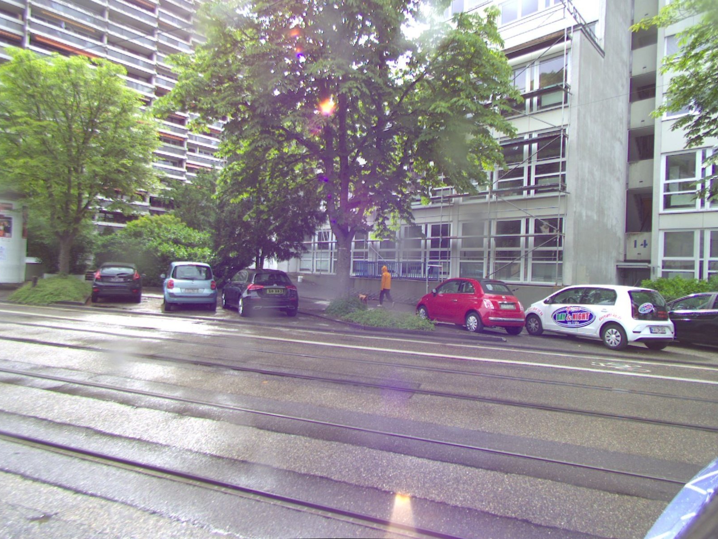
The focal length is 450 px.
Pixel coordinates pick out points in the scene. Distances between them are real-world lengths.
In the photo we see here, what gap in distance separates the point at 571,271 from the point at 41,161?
21793 millimetres

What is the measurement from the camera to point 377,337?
1049cm

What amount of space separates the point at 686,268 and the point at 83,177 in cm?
2751

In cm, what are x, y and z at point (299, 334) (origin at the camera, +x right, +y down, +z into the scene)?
(-134, 140, 985)

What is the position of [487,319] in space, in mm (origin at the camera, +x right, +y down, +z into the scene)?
(3282, 1241, 11617)

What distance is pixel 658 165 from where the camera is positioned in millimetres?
23082

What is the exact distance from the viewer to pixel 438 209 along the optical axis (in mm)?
23508

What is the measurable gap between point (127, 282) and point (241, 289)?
224 inches

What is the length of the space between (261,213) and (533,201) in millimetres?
12041

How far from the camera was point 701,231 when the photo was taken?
21.8 m

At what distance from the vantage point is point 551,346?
10.1 metres

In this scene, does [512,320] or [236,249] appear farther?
[236,249]

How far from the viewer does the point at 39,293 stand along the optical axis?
15349 mm

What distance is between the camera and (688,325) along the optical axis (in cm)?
1159

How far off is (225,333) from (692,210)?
2287 centimetres

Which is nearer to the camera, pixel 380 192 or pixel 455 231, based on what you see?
pixel 380 192

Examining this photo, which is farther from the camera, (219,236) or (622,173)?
(622,173)

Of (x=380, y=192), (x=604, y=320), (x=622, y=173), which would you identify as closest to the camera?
(x=604, y=320)

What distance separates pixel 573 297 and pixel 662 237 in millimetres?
14004

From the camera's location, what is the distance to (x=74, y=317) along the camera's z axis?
11.2 meters

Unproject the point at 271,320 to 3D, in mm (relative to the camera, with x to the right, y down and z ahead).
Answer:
(-2445, 1385, 12393)

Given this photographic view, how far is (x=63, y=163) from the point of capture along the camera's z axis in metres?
17.8

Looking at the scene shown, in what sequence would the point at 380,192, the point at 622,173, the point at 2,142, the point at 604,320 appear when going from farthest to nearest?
the point at 622,173 → the point at 2,142 → the point at 380,192 → the point at 604,320
